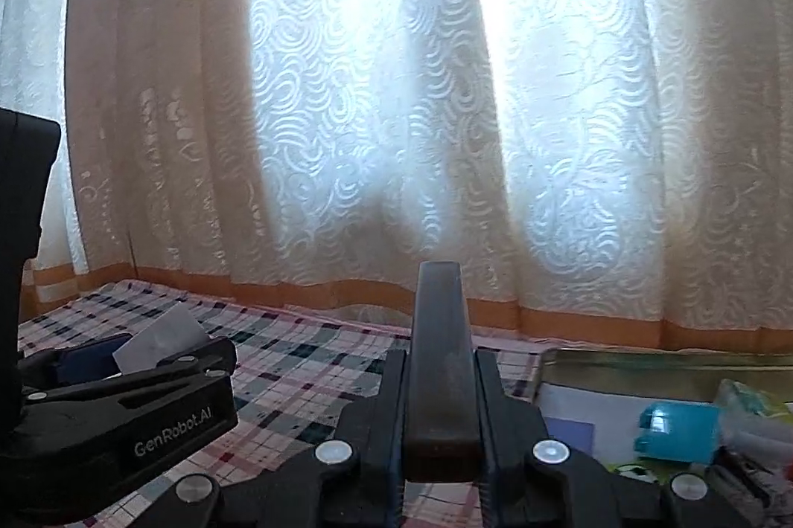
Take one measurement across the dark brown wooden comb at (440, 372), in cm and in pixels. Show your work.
Actual size ≈ 1.6 cm
Opposite edges: (407, 372), (476, 372)
Size in the image = 476 − 407 = 69 px
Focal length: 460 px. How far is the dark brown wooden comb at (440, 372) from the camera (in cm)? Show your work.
Distance = focal length × actual size / size in the image = 460 × 1.6 / 69 = 10.7 cm
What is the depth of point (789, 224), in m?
0.32
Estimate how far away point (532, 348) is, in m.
0.41
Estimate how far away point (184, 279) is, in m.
0.59
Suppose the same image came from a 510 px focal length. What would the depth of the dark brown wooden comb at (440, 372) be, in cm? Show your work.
Distance = focal length × actual size / size in the image = 510 × 1.6 / 69 = 11.8 cm
